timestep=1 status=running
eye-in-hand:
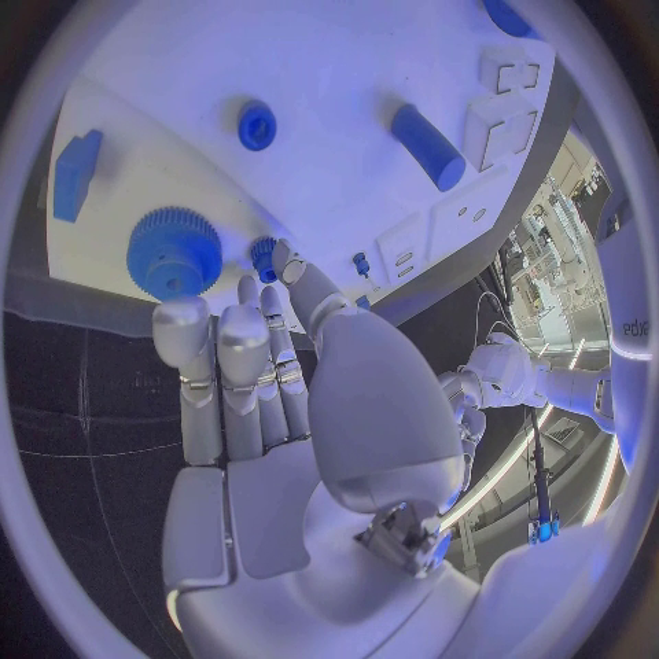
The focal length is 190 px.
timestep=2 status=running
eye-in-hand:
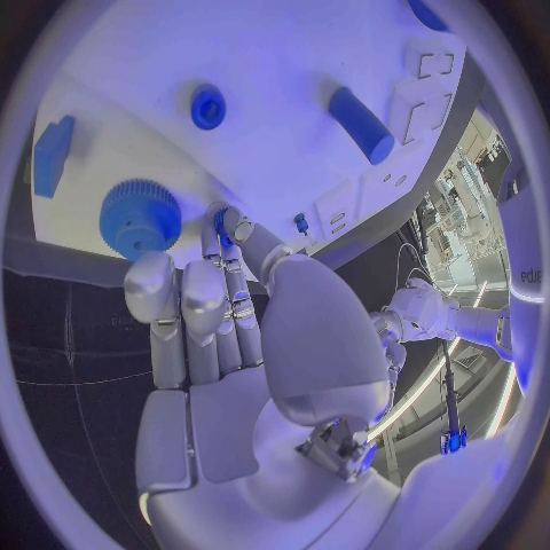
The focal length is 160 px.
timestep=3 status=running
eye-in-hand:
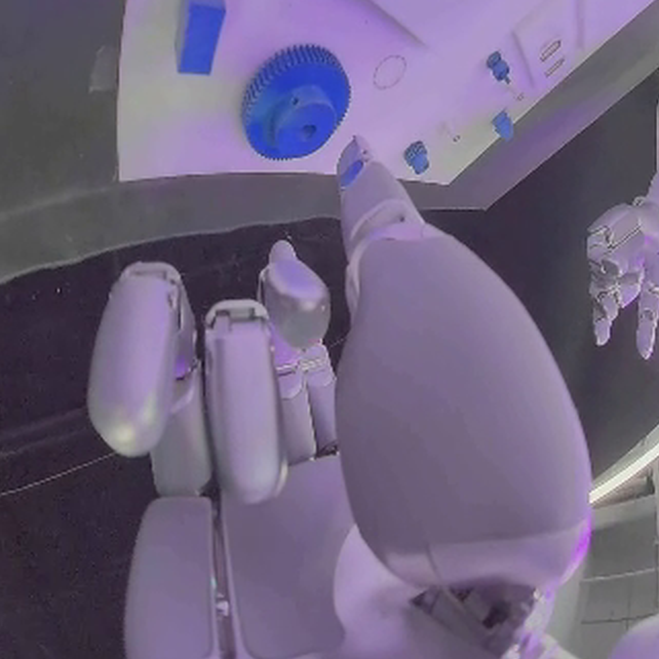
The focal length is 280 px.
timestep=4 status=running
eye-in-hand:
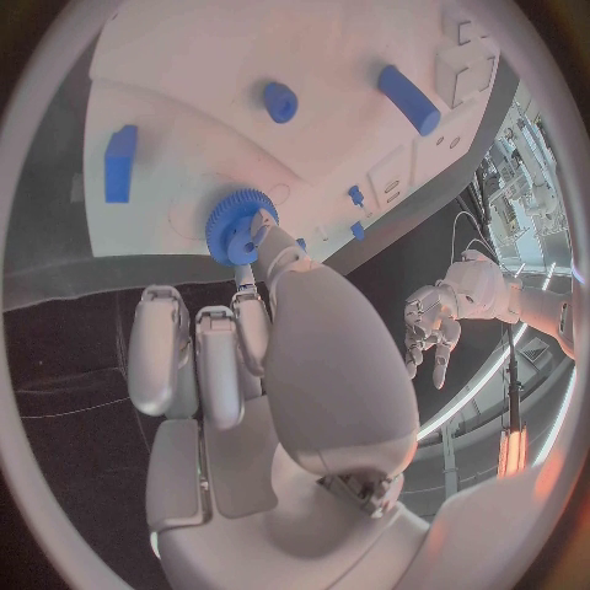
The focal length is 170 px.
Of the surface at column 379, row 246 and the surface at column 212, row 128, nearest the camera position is the surface at column 212, row 128.
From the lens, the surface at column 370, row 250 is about 54.5 cm away.
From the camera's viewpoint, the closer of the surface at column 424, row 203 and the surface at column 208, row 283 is the surface at column 208, row 283.
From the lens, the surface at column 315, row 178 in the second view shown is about 12.6 cm away.
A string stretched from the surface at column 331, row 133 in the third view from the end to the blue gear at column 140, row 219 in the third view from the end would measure 13.0 cm.
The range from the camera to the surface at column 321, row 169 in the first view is 8.1 cm.
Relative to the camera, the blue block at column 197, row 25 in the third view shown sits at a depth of 5.8 cm.
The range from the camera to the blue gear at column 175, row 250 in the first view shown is 7.6 cm.
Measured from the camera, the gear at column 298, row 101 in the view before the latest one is 11.2 cm away.
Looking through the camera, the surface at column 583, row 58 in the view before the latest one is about 16.2 cm away.
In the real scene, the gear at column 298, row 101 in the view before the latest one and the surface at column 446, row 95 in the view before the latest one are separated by 14.2 cm, point to point.
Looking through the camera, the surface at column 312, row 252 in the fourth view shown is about 31.0 cm away.
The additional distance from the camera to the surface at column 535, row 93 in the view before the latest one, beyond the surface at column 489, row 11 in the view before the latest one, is 10.3 cm.
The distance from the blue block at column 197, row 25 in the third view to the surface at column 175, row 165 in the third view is 9.1 cm.
